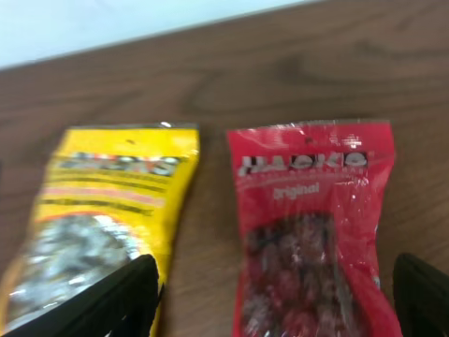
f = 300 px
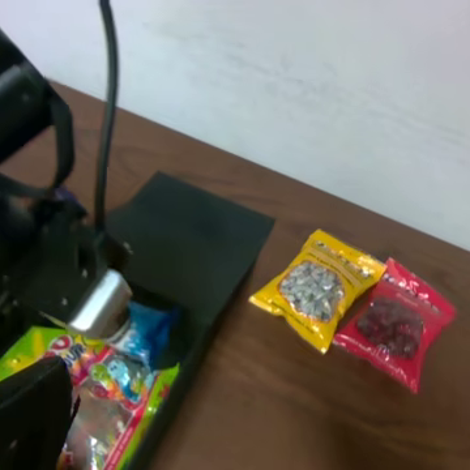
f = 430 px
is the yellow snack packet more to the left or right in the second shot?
right
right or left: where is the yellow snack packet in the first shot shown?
left
